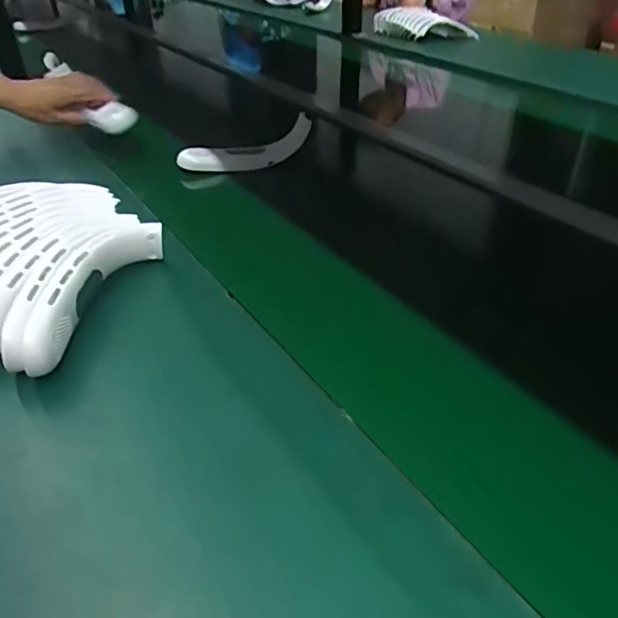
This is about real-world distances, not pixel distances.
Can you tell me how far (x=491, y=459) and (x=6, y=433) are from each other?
54.6 centimetres

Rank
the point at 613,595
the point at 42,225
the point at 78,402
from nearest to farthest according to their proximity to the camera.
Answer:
1. the point at 78,402
2. the point at 42,225
3. the point at 613,595

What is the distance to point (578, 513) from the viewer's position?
26.52 inches

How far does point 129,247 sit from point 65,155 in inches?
20.46

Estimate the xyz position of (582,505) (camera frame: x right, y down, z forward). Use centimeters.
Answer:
(34.4, 24.8, 67.3)

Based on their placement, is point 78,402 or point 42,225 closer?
point 78,402

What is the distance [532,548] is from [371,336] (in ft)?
1.147

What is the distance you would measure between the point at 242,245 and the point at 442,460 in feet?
1.669

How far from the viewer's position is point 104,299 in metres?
0.514

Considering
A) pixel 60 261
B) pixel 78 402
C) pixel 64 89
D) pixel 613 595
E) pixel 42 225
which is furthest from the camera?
pixel 64 89

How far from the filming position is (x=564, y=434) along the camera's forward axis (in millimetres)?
679

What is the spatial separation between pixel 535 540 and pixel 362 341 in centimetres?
34.7

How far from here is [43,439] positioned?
1.262 ft

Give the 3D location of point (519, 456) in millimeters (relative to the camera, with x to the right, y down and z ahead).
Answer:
(268, 187, 679)

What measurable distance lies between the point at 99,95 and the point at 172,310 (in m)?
0.514

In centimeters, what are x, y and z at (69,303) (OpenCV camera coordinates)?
(-20.5, -0.5, 45.8)

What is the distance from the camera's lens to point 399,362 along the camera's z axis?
632 mm

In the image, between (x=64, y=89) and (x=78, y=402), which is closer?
(x=78, y=402)

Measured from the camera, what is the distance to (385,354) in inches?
24.62

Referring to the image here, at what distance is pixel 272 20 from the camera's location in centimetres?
182.8

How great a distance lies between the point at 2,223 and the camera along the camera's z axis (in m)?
0.545

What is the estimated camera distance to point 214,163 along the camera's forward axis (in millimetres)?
782
